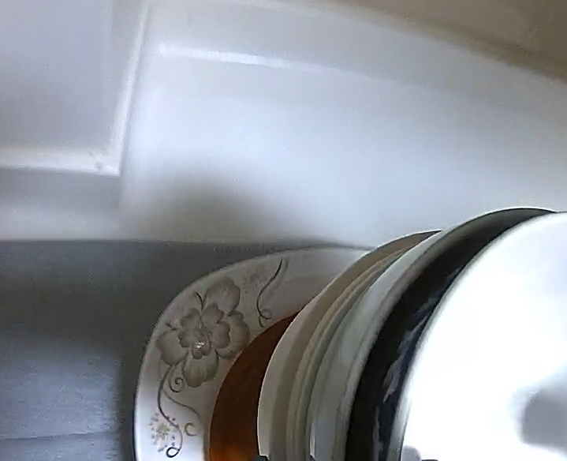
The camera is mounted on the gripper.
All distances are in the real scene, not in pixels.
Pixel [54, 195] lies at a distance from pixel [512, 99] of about 13.7 in.
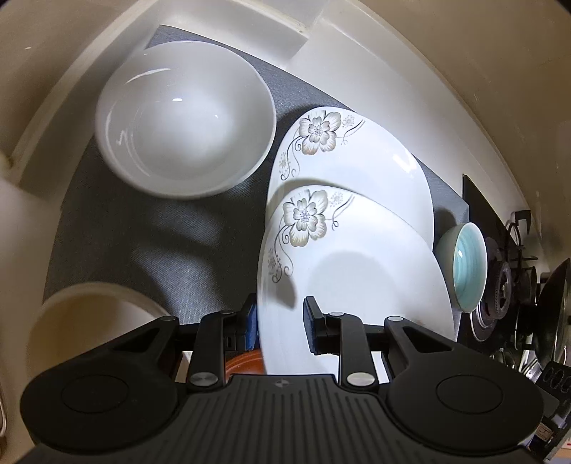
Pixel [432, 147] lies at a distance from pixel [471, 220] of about 6.2 in.
